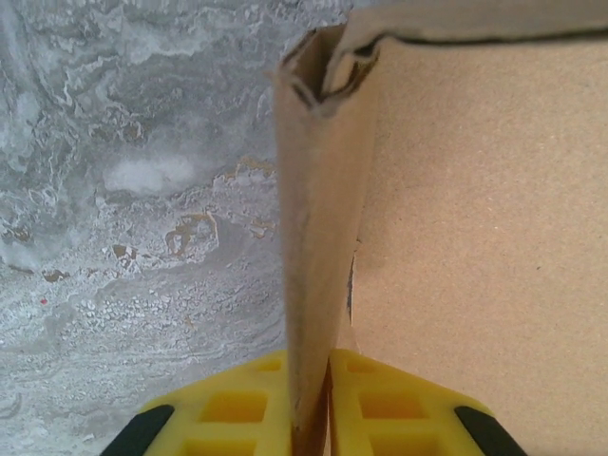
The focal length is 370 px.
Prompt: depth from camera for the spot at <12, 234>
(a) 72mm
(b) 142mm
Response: (b)

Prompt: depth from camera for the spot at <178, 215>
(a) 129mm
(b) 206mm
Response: (a)

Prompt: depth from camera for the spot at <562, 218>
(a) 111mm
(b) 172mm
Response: (a)

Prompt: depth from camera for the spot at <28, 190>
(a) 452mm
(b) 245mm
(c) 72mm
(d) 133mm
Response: (d)

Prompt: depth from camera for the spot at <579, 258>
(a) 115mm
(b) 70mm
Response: (a)

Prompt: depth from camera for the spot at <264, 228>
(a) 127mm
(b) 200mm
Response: (a)

